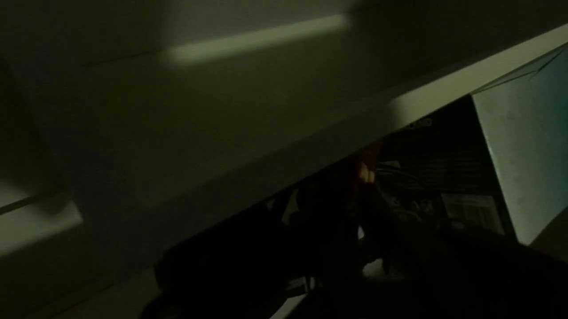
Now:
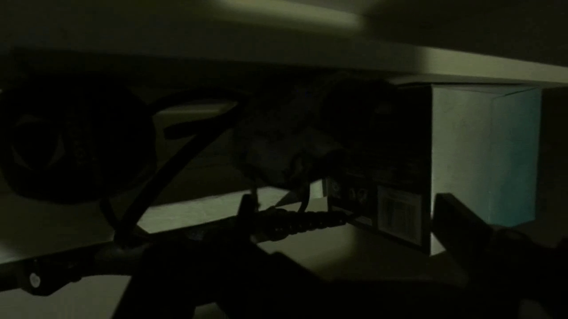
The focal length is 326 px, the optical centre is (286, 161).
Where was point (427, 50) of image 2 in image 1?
[462, 72]
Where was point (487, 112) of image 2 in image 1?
[528, 93]
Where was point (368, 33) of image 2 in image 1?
[358, 26]
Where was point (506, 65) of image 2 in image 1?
[533, 45]
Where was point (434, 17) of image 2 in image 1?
out of view
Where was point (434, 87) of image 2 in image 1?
[473, 94]
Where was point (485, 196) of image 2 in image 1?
[553, 173]
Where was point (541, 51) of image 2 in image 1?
out of view
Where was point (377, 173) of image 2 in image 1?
[436, 182]
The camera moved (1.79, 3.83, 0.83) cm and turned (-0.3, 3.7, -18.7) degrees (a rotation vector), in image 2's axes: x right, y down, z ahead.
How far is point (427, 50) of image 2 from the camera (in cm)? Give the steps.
Same point in image 1: (462, 72)
Lens distortion: small
With the camera's turn undone = (462, 72) rotated by (0.3, -3.7, 18.7) degrees = (455, 129)
Shift in y = 129 − 50 = 79 px
Pixels from centre = 129 − 161 = -32 px
Depth = (focal length × move down − pixels from centre × move ahead) ÷ shift = (326 × 3.83 − (-32) × 0.83) ÷ 79 = (1248.58 − (-26.56)) ÷ 79 = 1275.14 ÷ 79 = 16.1 cm
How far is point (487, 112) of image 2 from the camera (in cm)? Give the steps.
Same point in image 1: (528, 93)
Lens distortion: small
With the camera's turn undone = (528, 93) rotated by (0.3, -3.7, 18.7) degrees = (506, 169)
Shift in y = 169 − 112 = 57 px
Pixels from centre = 169 − 161 = 8 px
Depth = (focal length × move down − pixels from centre × move ahead) ÷ shift = (326 × 3.83 − 8 × 0.83) ÷ 57 = (1248.58 − 6.64) ÷ 57 = 1241.94 ÷ 57 = 21.8 cm
